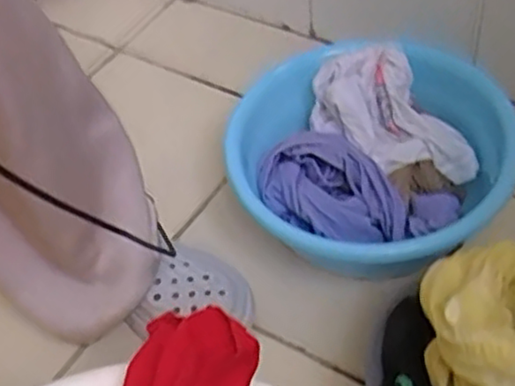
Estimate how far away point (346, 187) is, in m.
0.70
